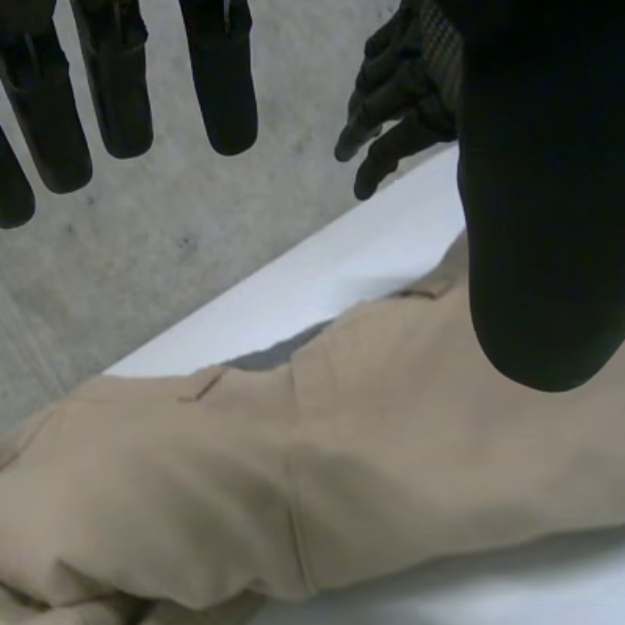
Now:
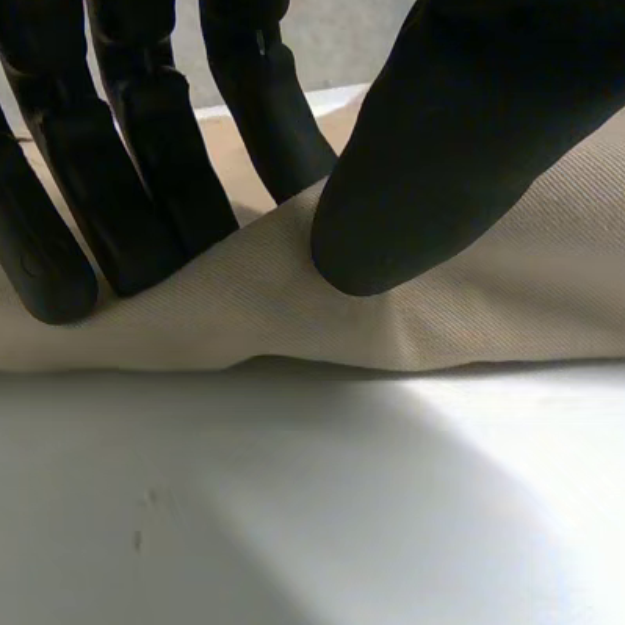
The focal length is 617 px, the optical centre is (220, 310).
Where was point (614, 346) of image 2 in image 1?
out of view
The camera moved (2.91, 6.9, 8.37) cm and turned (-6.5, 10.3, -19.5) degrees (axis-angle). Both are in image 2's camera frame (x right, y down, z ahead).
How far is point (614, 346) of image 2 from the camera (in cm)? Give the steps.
In image 1: out of view, so can't triangulate
Estimated depth ≈ 17.6 cm
